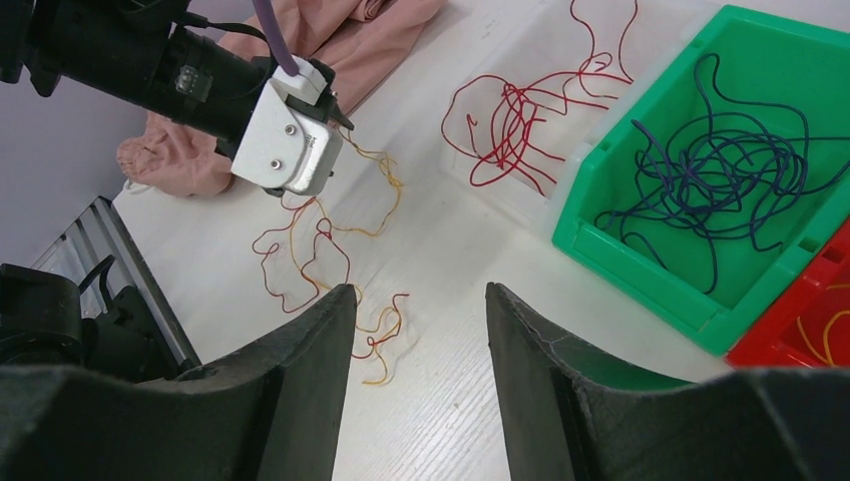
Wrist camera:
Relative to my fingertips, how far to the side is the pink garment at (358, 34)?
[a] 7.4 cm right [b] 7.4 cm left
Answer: [b]
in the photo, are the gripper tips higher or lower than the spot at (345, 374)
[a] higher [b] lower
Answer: [a]
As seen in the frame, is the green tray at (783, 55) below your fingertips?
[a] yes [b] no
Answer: [b]
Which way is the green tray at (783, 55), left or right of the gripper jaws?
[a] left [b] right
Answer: [b]
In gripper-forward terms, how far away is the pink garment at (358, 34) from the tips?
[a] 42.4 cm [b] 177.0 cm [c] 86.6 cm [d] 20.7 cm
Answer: [a]
